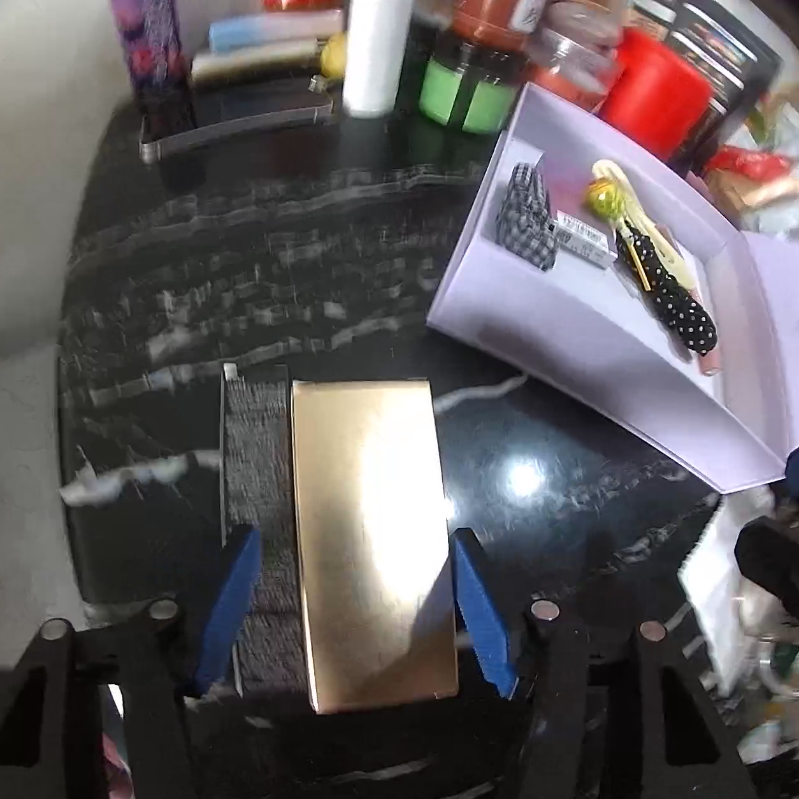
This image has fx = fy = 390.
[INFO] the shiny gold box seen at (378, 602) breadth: 0.04m
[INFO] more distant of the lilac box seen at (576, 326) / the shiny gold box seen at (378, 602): The lilac box
